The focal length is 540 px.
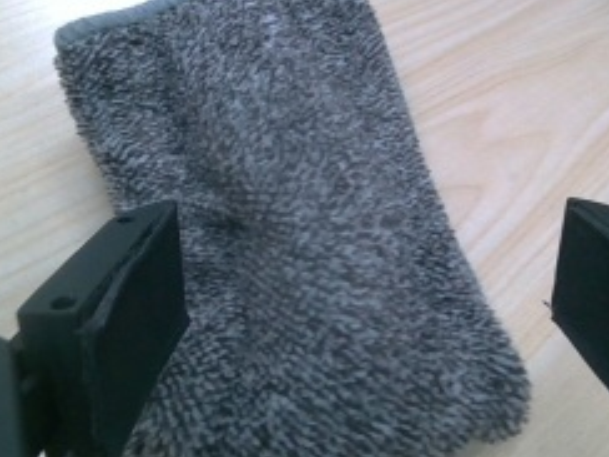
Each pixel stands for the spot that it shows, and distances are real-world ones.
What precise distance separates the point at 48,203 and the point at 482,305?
0.418 feet

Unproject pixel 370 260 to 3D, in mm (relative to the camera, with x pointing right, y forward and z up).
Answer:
(15, 122, -7)

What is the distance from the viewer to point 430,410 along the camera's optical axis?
0.112 metres

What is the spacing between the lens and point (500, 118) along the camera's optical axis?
0.201 meters

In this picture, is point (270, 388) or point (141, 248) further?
point (270, 388)

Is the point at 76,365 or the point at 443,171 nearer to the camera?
the point at 76,365

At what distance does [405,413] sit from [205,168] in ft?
0.244

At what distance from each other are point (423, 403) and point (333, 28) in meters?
0.116

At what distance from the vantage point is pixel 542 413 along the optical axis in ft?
0.476

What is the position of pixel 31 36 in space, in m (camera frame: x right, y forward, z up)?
(-0.102, 0.199, 0.072)

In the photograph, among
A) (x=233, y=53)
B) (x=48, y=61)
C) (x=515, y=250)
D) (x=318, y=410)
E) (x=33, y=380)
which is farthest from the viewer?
(x=48, y=61)

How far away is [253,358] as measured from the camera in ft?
0.383

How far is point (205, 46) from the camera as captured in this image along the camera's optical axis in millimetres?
147

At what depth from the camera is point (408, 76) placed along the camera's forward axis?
0.209 meters

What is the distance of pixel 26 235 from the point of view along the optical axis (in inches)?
6.21

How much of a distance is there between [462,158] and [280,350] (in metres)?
0.108

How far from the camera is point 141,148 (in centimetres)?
14.8

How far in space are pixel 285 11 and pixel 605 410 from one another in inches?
5.76

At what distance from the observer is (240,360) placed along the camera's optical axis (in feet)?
0.385

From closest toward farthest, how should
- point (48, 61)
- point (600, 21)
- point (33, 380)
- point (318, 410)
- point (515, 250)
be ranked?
point (33, 380) → point (318, 410) → point (515, 250) → point (48, 61) → point (600, 21)

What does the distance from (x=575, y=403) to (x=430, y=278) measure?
0.056 m

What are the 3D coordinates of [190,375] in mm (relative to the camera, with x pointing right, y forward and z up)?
(-22, 106, -28)

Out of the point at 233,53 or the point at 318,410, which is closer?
the point at 318,410
